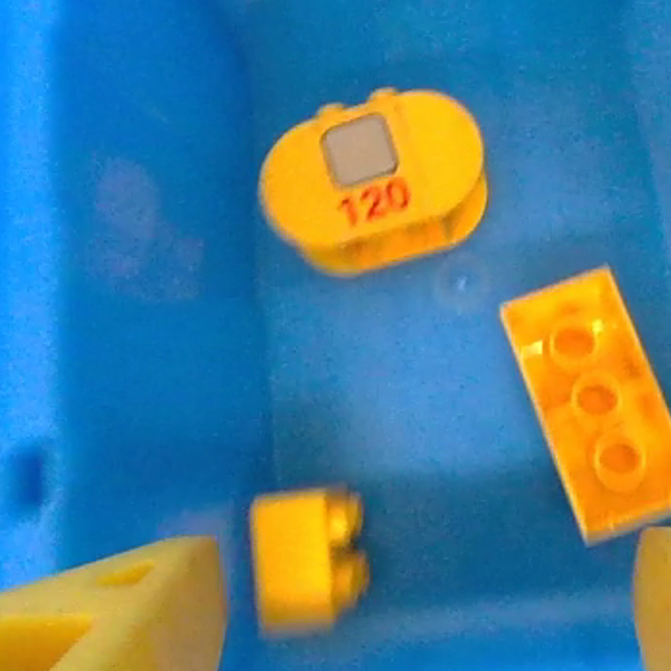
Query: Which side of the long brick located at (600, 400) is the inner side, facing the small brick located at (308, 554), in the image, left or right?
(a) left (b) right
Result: (a) left
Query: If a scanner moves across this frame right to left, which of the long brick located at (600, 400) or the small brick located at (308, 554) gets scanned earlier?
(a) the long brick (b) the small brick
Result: (a) the long brick
